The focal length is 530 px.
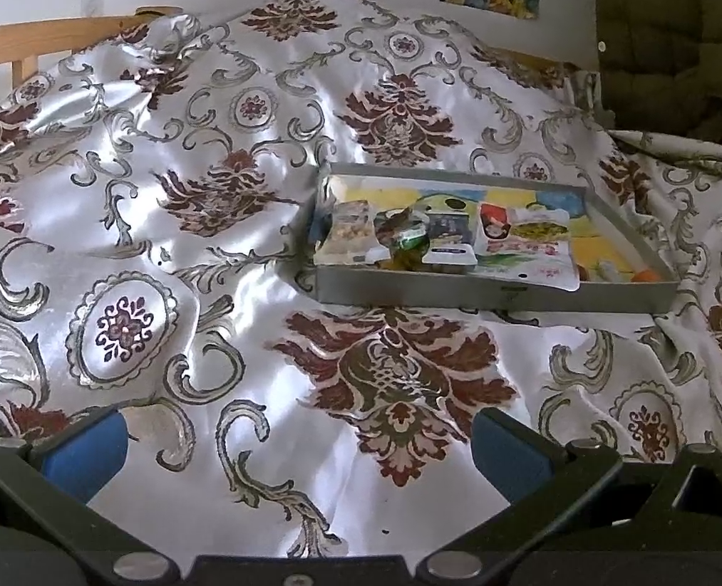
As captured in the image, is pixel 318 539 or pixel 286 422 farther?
pixel 286 422

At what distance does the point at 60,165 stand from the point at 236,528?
35.9 cm

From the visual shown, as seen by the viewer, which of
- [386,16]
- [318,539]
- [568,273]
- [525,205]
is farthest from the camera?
[386,16]

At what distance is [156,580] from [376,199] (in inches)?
23.40

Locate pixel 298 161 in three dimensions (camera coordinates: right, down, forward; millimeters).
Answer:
(-74, -162, 638)

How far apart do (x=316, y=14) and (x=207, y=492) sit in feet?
2.70

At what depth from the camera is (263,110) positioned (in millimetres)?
660

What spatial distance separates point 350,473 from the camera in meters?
0.28

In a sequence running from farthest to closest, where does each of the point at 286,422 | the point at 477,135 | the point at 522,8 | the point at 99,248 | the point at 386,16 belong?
the point at 522,8 > the point at 386,16 > the point at 477,135 > the point at 99,248 > the point at 286,422

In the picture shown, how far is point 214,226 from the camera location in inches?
19.63

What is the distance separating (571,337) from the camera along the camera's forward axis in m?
0.39

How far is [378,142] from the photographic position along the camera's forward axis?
68.5cm

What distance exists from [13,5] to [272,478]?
1468 millimetres

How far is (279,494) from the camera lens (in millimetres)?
242

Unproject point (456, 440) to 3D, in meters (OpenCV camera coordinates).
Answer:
(0.058, 0.088, 0.308)

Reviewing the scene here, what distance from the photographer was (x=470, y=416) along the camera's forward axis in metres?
0.33

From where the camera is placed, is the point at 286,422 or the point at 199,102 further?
the point at 199,102

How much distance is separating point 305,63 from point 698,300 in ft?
2.00

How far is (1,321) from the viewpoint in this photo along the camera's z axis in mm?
256

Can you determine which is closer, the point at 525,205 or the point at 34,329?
the point at 34,329

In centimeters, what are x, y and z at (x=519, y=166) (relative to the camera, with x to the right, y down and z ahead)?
(22.0, -17.2, 69.9)

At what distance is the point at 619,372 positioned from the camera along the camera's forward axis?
1.184 feet

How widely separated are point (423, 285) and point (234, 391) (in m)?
0.20
